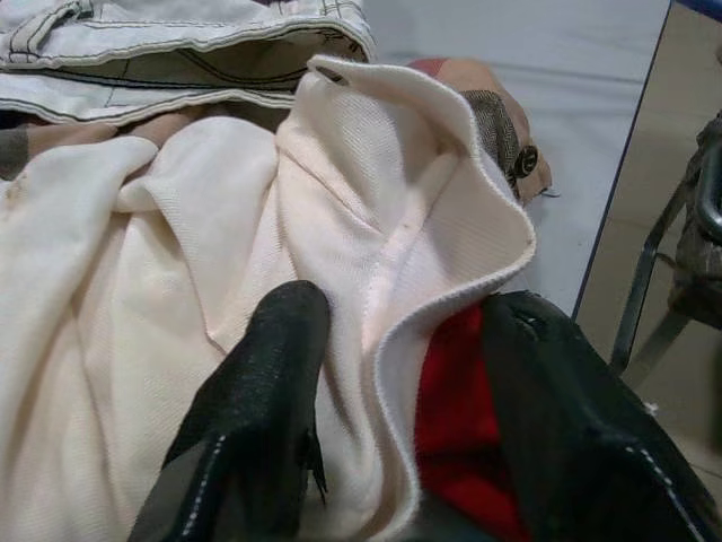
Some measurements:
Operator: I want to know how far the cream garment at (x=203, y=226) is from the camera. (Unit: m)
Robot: In this image, the depth of the cream garment at (x=203, y=226) is roughly 0.111 m.
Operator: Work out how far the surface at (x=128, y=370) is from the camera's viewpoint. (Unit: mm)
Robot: The surface at (x=128, y=370) appears at a camera distance of 95 mm.
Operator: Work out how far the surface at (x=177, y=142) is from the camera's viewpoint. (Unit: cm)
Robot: From the viewpoint of this photo, the surface at (x=177, y=142) is 13.7 cm away.
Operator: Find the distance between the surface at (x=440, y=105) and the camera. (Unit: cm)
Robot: The distance from the camera to the surface at (x=440, y=105) is 11.2 cm.
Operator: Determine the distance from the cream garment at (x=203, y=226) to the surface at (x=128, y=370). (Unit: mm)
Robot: The vector from the cream garment at (x=203, y=226) to the surface at (x=128, y=370) has a length of 37 mm.
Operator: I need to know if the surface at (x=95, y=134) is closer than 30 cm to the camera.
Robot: Yes.
